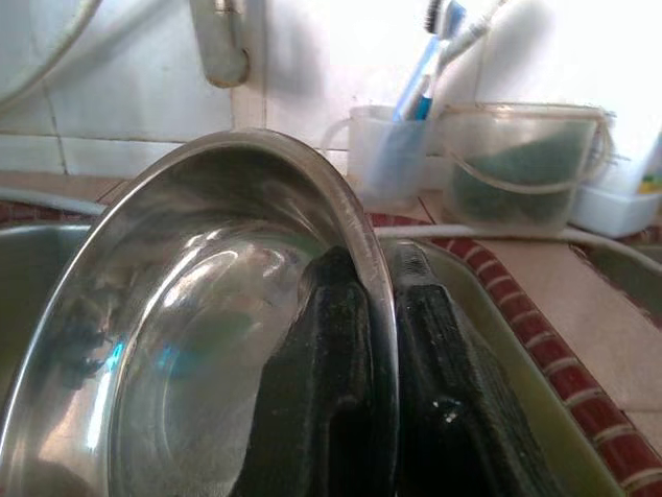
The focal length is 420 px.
If I'm looking through this camera, how far away is the spot at (613, 217)? Give it in meters.
0.34 m
From the camera, how far is the spot at (411, 317)? Give it in meters.
0.07 m
closer one? the spot at (537, 156) / the spot at (129, 324)
the spot at (129, 324)
Determine the distance from the spot at (269, 22) to the spot at (537, 156). Give it in meters.
0.24 m
Would you say the spot at (98, 228) is behind the spot at (36, 172), depth-wise, from the camera's view?
no
Depth to the spot at (269, 22), please. Give it in meters.
0.35 m
